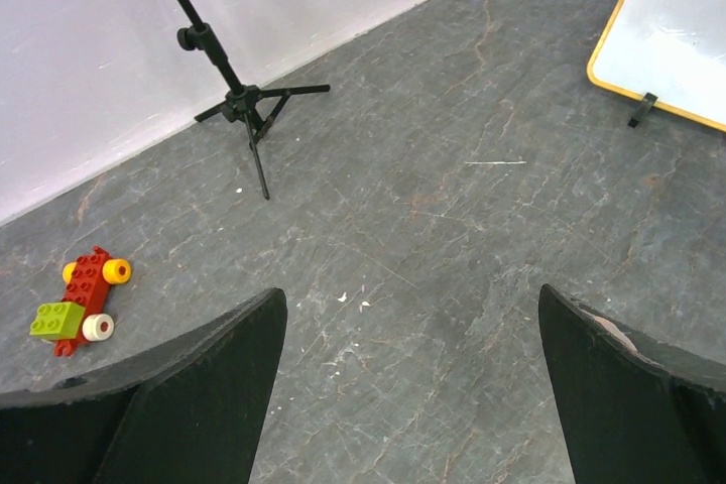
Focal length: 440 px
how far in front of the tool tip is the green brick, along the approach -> 12.7 centimetres
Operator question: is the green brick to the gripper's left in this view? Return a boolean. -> true
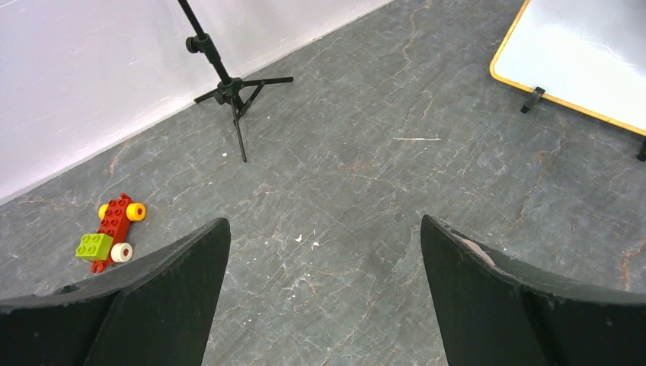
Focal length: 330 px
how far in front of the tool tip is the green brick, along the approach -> 12.8 centimetres
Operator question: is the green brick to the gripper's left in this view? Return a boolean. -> true
